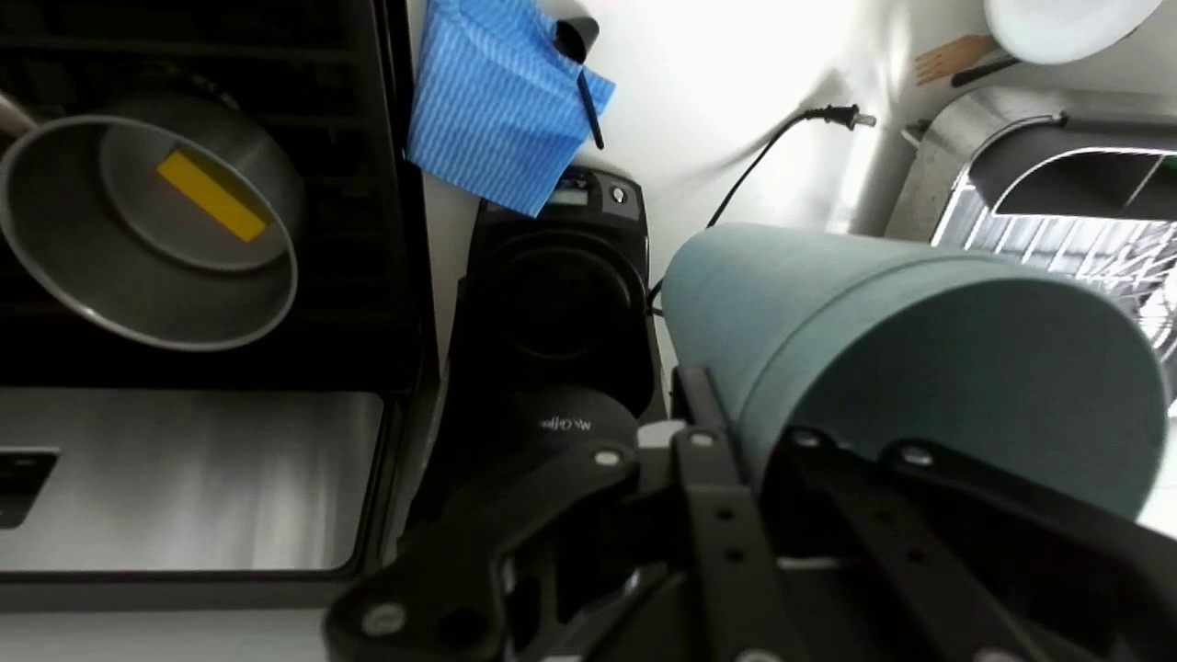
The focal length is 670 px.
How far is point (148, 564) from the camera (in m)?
0.484
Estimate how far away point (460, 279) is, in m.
0.665
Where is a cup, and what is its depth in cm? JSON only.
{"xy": [790, 295], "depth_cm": 14.7}
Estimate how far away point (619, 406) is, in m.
0.452
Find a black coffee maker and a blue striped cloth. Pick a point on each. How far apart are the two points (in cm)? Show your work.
Black coffee maker: pixel (556, 303), depth: about 62.6 cm
Blue striped cloth: pixel (507, 100), depth: about 54.5 cm
Offset in the image plane: about 16.5 cm
Depth offset = 62.6 - 54.5 = 8.1 cm
Straight-line distance = sqrt(offset in the image plane^2 + depth offset^2) = sqrt(16.5^2 + 8.1^2) = 18.4 cm
